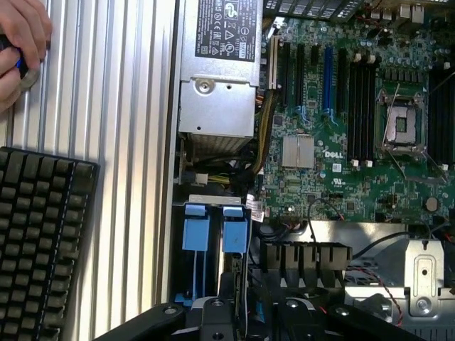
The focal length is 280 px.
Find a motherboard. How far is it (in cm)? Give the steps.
Location: (364, 122)
Endpoints: (356, 221), (359, 16)
Apparent size = √((359 - 356)² + (221 - 16)²) = 205 px
Actual size ≈ 29.2 cm
Distance from the camera = focal length · actual size / apparent size = 280 · 29.2 / 205 = 39.9 cm
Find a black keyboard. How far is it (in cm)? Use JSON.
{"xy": [46, 190], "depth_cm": 34.0}
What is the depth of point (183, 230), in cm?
24.4
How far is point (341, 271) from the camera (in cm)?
30.7
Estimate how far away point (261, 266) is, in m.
0.314
